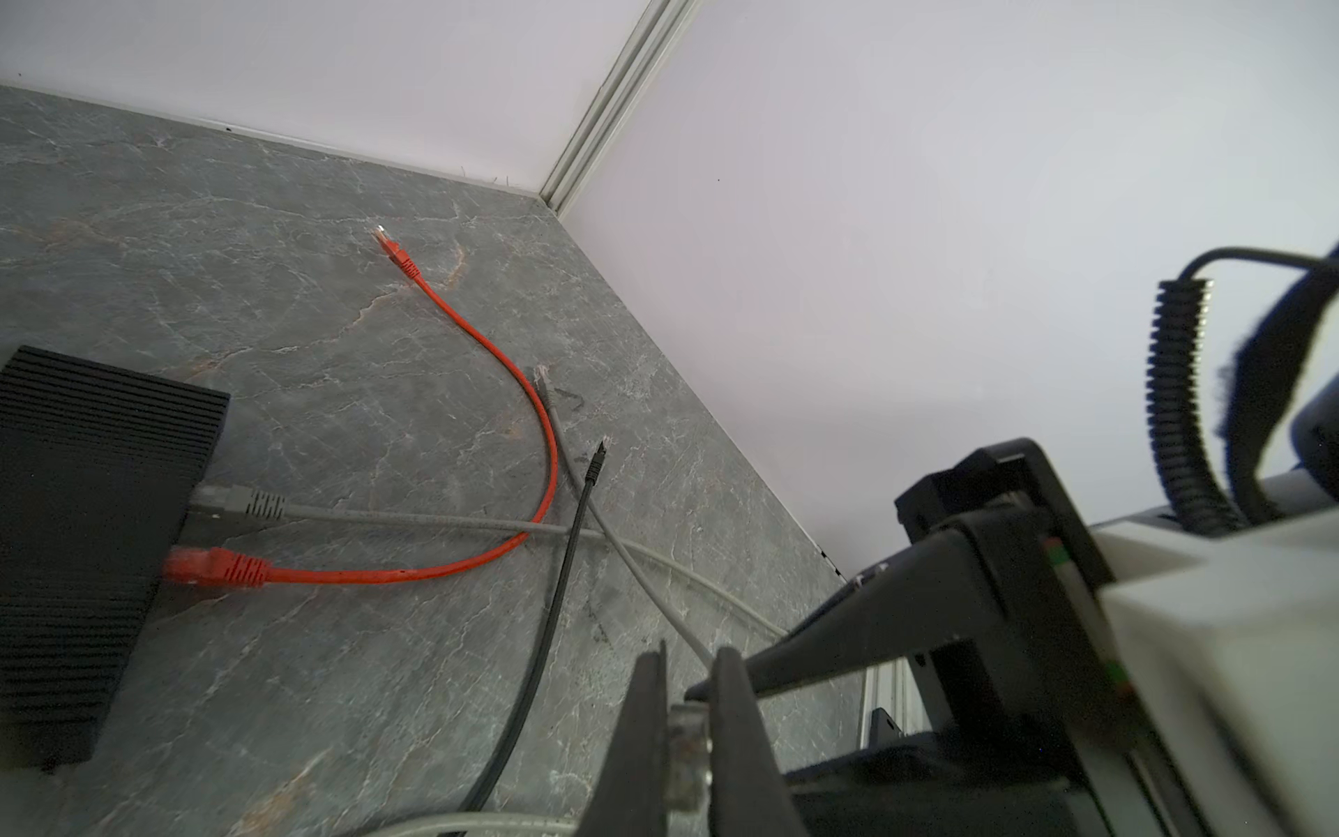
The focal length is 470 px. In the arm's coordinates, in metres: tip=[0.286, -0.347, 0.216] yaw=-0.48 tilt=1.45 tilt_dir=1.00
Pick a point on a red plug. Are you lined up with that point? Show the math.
Red plug: at (211, 568)
Where the gripper would land if lowered vertically: below the picture
Error right in the picture ≈ -0.109 m
Error up in the picture ≈ 0.081 m
Picture right, in the arm's axes = (cos(yaw), sin(yaw)) = (cos(-0.48), sin(-0.48)) = (0.887, -0.462)
Picture up, in the arm's axes = (-sin(yaw), cos(yaw)) = (0.462, 0.887)
Move = error right × picture right + error up × picture up = -0.109 × (0.887, -0.462) + 0.081 × (0.462, 0.887) = (-0.059, 0.122) m
Goal = tip + move = (0.286, -0.347) + (-0.059, 0.122) = (0.227, -0.225) m
Distance to move = √((-0.059)² + 0.122²) = 0.136 m
Lined up (within 0.02 m)? 0.136 ≥ 0.02, so no
